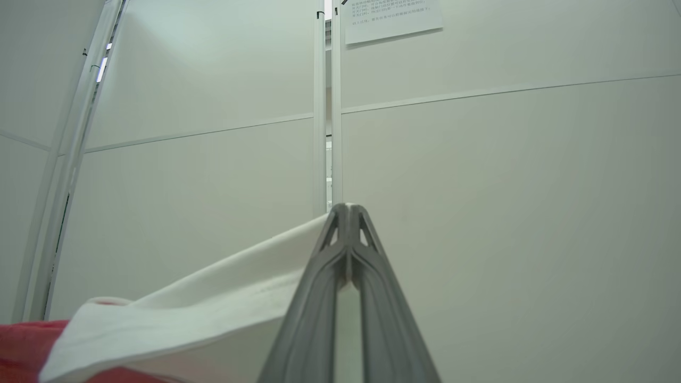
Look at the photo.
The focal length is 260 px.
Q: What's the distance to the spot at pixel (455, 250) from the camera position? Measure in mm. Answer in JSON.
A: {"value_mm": 420}
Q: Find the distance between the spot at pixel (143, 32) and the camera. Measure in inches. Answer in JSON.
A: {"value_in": 28.4}
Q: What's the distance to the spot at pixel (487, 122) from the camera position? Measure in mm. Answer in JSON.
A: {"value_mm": 447}
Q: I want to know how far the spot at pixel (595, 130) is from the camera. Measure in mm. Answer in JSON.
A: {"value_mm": 404}
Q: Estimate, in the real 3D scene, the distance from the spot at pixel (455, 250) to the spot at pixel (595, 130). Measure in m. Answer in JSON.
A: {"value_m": 0.297}
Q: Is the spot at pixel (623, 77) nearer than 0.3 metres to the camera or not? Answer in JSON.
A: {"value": false}
